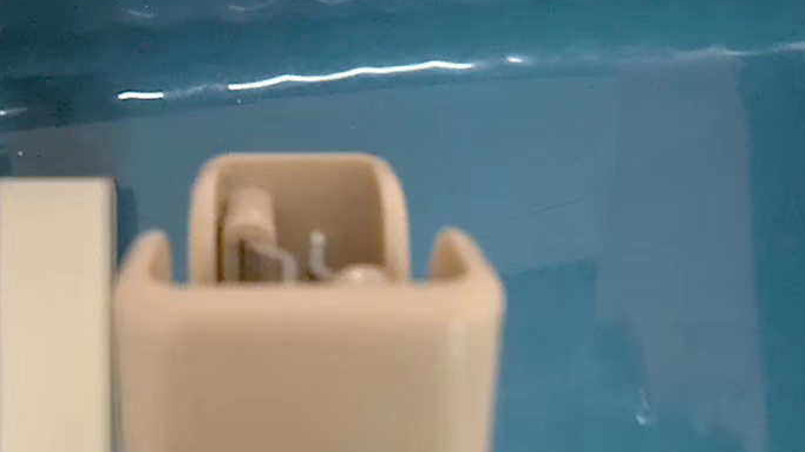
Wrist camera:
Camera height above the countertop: 8.7 inches
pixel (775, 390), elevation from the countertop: 0.0 inches
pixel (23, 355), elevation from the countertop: 1.5 inches
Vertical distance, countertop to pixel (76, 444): 1.5 inches
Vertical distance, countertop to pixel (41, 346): 1.5 inches
